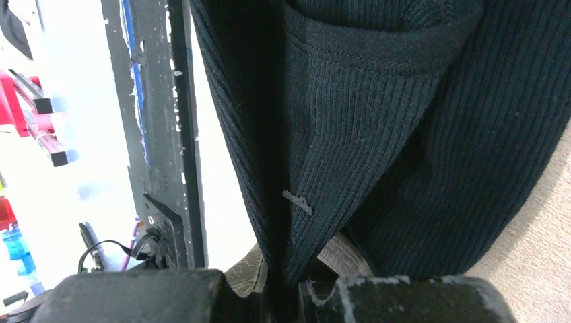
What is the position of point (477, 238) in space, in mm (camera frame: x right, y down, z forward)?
(60, 24, 93)

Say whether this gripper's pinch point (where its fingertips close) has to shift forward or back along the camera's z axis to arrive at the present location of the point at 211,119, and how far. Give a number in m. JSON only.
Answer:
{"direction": "forward", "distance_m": 0.046}

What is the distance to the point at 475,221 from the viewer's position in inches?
3.65

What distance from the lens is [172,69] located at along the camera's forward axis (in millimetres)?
205

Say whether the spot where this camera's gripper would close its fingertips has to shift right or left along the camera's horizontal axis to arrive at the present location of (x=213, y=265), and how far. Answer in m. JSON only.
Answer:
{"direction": "left", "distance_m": 0.065}

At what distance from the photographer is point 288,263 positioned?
91 mm

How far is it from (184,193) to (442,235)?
20.7 cm

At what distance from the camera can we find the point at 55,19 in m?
0.37

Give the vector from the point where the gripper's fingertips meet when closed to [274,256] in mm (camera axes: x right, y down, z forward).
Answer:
(-3, -7, -52)

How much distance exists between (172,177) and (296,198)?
192 mm

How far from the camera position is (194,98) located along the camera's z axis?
20.1 centimetres

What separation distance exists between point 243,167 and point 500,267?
9.0 cm

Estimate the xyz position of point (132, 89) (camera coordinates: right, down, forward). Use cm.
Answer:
(-13.9, -6.7, 25.5)

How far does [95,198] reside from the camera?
1.723 feet

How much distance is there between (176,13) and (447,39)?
0.17 meters

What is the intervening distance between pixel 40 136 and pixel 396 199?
2.739 ft

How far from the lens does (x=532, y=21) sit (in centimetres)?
7.2

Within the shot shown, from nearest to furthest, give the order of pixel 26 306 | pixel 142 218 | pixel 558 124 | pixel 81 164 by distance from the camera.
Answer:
1. pixel 558 124
2. pixel 26 306
3. pixel 142 218
4. pixel 81 164

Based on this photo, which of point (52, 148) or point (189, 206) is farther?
point (52, 148)

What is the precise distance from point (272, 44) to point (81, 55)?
0.34 meters

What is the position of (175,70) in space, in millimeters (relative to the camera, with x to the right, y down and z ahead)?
(-81, -67, 205)

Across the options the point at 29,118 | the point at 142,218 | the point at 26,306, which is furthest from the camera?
the point at 29,118

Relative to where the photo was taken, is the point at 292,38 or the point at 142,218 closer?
the point at 292,38

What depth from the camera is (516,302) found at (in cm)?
9.3

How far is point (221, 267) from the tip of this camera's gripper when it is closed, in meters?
0.12

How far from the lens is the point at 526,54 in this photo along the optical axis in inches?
2.92

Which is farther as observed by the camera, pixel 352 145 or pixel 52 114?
pixel 52 114
